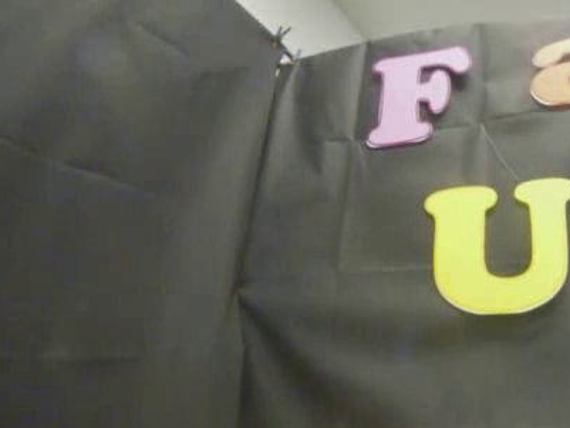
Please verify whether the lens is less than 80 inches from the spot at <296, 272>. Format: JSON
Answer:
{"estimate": true}
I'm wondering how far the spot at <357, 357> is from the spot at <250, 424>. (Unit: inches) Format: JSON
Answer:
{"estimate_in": 14.7}
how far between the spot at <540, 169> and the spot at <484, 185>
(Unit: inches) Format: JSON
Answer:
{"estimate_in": 5.7}
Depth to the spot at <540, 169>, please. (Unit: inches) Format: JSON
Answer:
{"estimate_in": 36.7}
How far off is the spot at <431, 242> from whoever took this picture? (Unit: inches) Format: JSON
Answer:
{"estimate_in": 40.0}
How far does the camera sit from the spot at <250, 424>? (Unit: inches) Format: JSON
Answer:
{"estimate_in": 42.7}
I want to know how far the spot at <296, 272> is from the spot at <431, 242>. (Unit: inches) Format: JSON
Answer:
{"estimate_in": 14.0}
